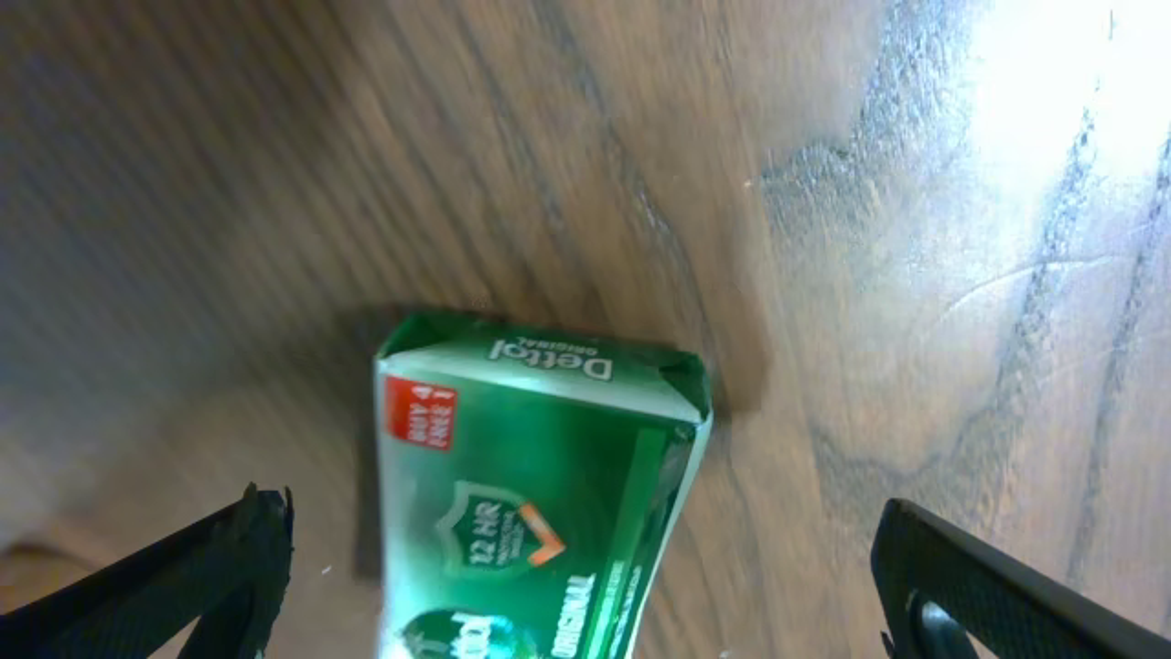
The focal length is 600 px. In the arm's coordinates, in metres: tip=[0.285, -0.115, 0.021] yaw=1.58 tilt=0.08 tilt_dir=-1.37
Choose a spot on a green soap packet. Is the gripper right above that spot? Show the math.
Green soap packet: pixel (546, 423)
Spot straight below the gripper: (581, 518)
Gap right in the image ≈ -0.006 m
Gap up in the image ≈ 0.017 m
Image right, in the arm's axes = (cos(yaw), sin(yaw)) = (cos(1.58), sin(1.58)) = (-0.009, 1.000)
Image up, in the arm's axes = (-sin(yaw), cos(yaw)) = (-1.000, -0.009)
Move = gap right × image right + gap up × image up = -0.006 × (-0.009, 1.000) + 0.017 × (-1.000, -0.009) = (-0.017, -0.006) m
New position = tip + move = (0.285, -0.115) + (-0.017, -0.006) = (0.268, -0.121) m
Distance to move = √((-0.017)² + (-0.006)²) = 0.018 m
Lined up (within 0.02 m)? 0.018 < 0.02, so yes
